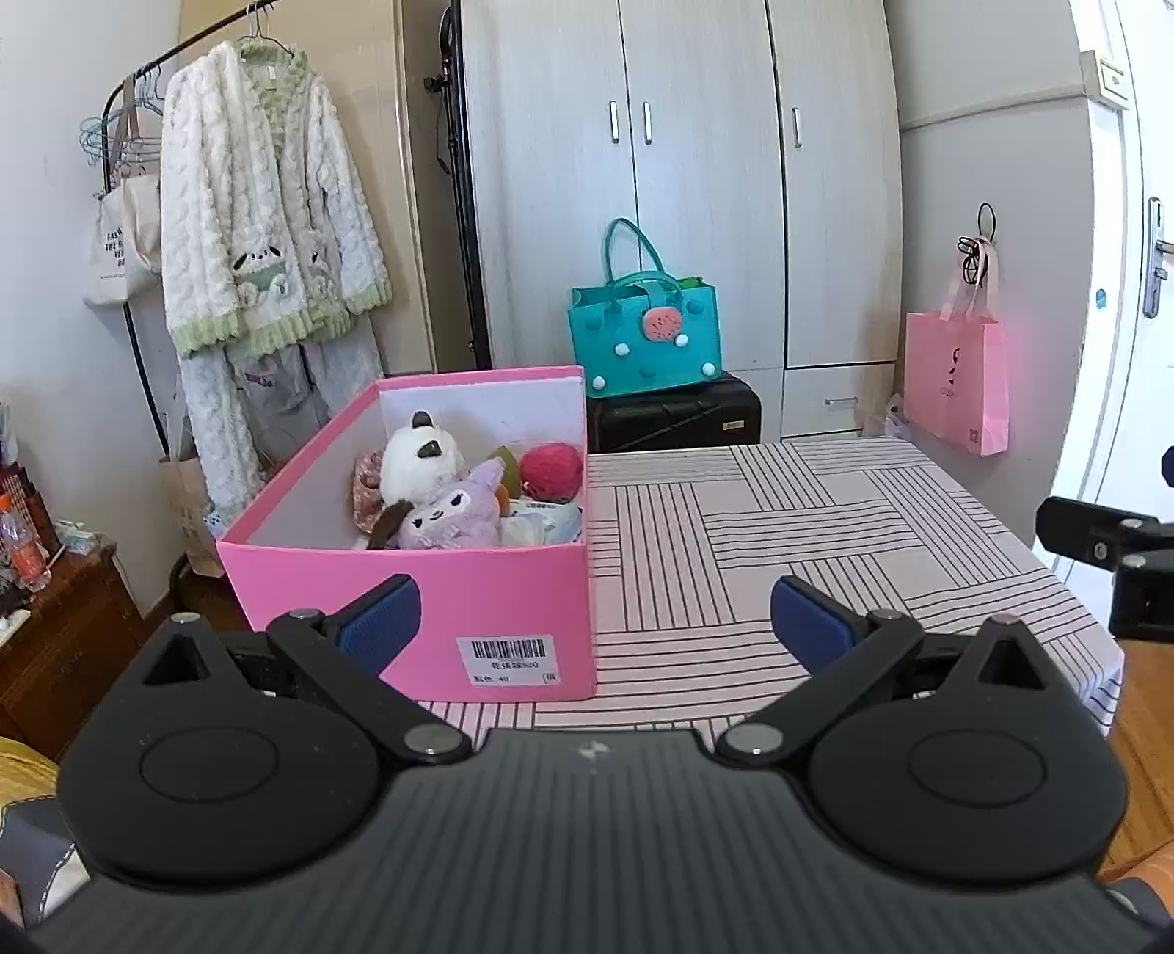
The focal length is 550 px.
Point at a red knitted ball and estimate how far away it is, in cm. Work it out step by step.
Position in the image: (552, 468)
Edges: (520, 472), (582, 472)
Span in pixels = 582 - 520 = 62 px
Actual span: about 5.6 cm
Depth = focal length * actual span / span in pixels = 550 * 5.6 / 62 = 49.7 cm
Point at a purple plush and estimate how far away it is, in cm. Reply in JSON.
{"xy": [462, 518], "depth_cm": 35.0}
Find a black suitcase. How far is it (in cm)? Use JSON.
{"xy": [719, 412], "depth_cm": 108.2}
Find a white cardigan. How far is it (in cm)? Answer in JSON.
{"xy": [271, 246], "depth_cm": 82.6}
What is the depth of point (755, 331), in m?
1.248
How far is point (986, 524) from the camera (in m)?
0.396
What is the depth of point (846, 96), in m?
1.007
